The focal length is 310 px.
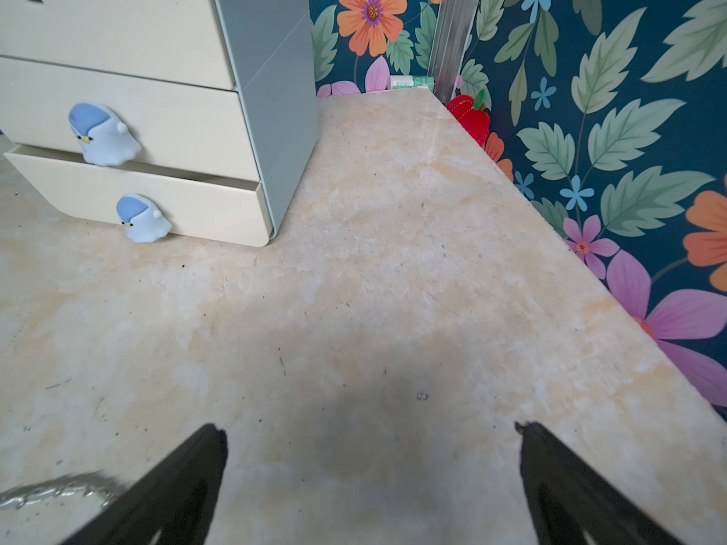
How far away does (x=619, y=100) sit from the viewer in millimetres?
248

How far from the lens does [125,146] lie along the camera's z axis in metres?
0.174

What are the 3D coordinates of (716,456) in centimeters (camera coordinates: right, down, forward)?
(20.4, 9.9, 17.9)

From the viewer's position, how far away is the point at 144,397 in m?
0.173

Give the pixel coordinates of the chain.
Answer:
(7,499)

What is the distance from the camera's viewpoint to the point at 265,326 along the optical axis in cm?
20.3

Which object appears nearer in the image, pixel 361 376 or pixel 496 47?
pixel 361 376

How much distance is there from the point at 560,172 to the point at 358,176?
20.3cm

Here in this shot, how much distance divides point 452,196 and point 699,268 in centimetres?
18.4

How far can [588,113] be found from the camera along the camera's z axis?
27.2 cm

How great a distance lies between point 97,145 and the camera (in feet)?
0.547

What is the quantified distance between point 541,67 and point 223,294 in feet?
1.162

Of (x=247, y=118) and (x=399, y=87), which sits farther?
(x=399, y=87)

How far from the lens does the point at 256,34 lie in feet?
0.520

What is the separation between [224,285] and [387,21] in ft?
1.128

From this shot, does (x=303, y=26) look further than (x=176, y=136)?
Yes

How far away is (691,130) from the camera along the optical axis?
21.3cm

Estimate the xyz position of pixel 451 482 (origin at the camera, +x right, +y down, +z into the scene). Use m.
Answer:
(0.046, 0.103, 0.162)
